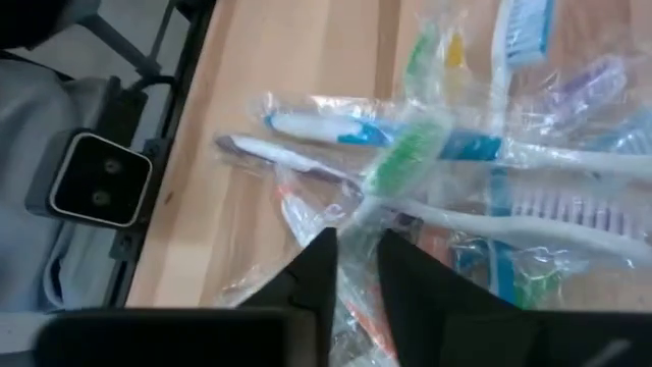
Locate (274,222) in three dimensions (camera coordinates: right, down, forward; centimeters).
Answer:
(-2.6, 1.9, 16.2)

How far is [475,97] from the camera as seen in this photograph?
12.6 cm

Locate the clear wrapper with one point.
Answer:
(359, 245)

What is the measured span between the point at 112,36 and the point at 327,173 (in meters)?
0.706

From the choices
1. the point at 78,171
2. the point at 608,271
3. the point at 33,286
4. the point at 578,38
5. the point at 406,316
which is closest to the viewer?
the point at 406,316

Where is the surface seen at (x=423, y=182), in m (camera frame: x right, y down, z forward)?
(0.033, -0.001, 0.115)

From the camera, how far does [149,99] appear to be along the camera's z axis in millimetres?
216

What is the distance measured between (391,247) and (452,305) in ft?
0.101

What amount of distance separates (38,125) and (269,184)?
47.8 cm

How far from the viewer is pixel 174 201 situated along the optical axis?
0.197 m

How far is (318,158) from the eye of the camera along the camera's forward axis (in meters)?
0.157

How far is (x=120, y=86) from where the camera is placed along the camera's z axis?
20.1cm

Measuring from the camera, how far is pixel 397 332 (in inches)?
3.27

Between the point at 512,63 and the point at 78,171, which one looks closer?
the point at 512,63

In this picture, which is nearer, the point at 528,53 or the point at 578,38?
the point at 528,53

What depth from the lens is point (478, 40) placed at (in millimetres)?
146

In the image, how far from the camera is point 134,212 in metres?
0.191

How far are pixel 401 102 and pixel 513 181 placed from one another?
62mm
